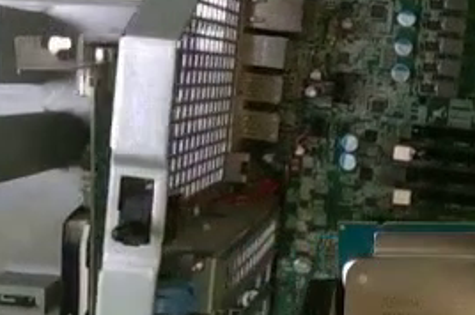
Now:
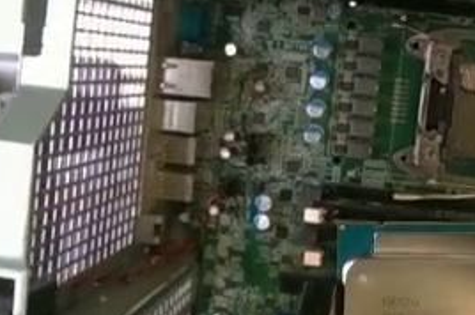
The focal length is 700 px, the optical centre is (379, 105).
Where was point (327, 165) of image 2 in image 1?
[412, 105]
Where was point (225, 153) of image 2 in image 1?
[312, 91]
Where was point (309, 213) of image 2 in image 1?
[399, 150]
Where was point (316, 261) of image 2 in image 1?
[405, 199]
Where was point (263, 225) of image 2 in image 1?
[349, 165]
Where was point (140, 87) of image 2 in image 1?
[234, 19]
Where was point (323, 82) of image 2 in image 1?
[411, 20]
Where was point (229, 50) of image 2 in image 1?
out of view
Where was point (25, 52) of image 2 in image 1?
out of view
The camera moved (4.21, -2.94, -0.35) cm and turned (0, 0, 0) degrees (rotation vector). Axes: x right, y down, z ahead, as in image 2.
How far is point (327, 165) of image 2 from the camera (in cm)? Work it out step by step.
Match in image 1: (412, 105)
Lens distortion: small
With the camera's turn undone = (412, 105) rotated by (0, 0, 0) degrees = (412, 105)
Disparity in x = 412 - 327 = 85 px
Pixels from centre = 412 - 379 = 33 px
Depth = (focal length * move right - pixels from centre * move ahead) / disparity = (700 * 4.21 - 33 * (-0.35)) / 85 = (2947 - (-11.55)) / 85 = 2958.55 / 85 = 34.8 cm
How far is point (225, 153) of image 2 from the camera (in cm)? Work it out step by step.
Match in image 1: (312, 91)
Lens distortion: small
With the camera's turn undone = (312, 91) rotated by (0, 0, 0) degrees = (312, 91)
Disparity in x = 312 - 225 = 87 px
Pixels from centre = 312 - 379 = -67 px
Depth = (focal length * move right - pixels from centre * move ahead) / disparity = (700 * 4.21 - (-67) * (-0.35)) / 87 = (2947 - 23.45) / 87 = 2923.55 / 87 = 33.6 cm
